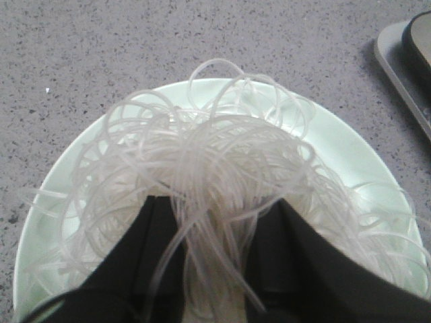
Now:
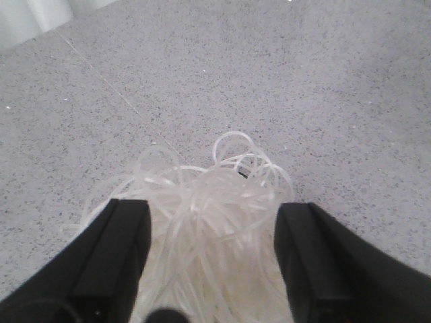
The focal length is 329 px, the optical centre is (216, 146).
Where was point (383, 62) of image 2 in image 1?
out of view
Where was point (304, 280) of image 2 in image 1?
on the gripper
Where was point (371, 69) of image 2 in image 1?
out of view
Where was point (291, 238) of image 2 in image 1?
on the gripper
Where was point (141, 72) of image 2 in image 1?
out of view
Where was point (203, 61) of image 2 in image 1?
out of view
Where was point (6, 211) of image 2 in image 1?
out of view
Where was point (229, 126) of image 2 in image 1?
out of view
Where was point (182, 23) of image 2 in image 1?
out of view
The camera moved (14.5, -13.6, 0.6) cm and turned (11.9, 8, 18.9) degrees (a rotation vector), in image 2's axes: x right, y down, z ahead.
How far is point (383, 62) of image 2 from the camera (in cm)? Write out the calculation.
Match in image 1: out of view, so can't triangulate
Depth by eye ≈ 37.3 cm
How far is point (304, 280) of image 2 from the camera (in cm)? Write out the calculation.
Match in image 1: it moves with the camera, so can't triangulate
Depth by eye ≈ 8.3 cm
